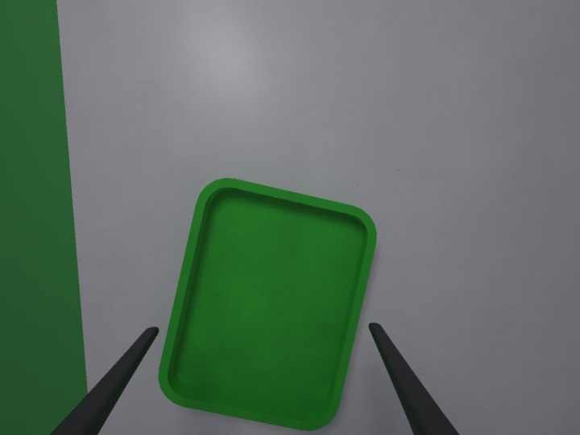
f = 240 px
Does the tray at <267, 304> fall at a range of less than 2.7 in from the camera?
no

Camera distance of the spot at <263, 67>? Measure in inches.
6.5 in

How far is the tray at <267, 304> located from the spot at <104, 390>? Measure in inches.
3.6 in

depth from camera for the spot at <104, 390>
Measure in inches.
3.5 in

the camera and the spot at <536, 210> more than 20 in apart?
no

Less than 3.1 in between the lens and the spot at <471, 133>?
no

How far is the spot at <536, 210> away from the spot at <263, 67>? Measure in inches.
8.6 in

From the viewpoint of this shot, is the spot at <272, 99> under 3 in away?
no

